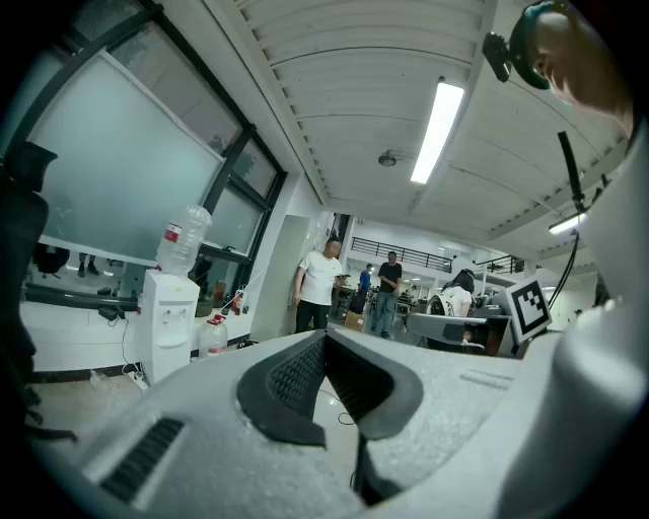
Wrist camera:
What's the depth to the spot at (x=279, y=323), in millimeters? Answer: I'd say 1847mm.
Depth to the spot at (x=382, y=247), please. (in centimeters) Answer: 497.7cm.
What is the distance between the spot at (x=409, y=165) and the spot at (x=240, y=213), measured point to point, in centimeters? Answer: The distance is about 241.9cm.
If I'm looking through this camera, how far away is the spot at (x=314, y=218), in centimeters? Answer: Close to 324.9cm.
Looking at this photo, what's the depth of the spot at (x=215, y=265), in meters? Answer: Maybe 1.715m.
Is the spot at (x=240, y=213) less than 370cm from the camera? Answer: yes
